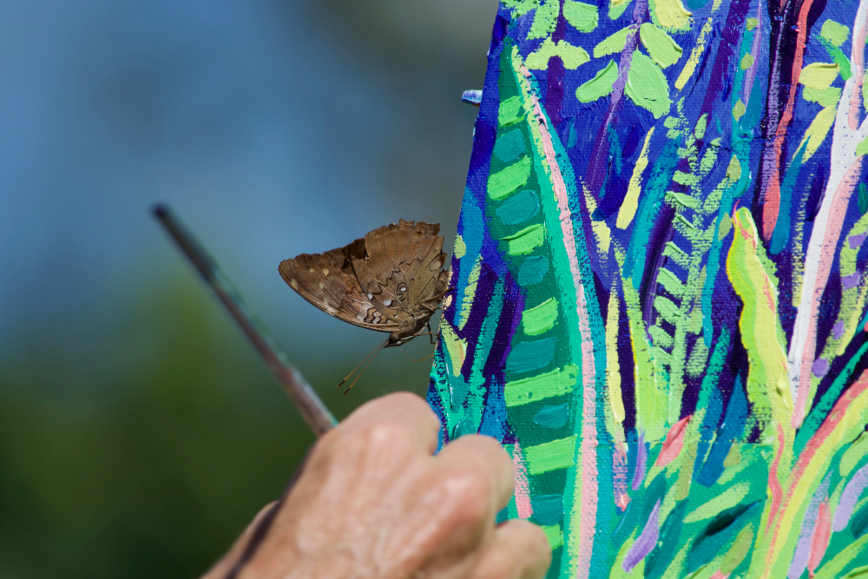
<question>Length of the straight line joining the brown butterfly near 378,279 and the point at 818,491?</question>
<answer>around 11.9cm</answer>
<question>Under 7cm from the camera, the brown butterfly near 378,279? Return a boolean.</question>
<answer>false</answer>
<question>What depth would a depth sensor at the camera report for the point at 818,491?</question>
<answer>around 13.8cm</answer>
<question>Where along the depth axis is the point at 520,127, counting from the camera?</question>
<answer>around 16.0cm</answer>
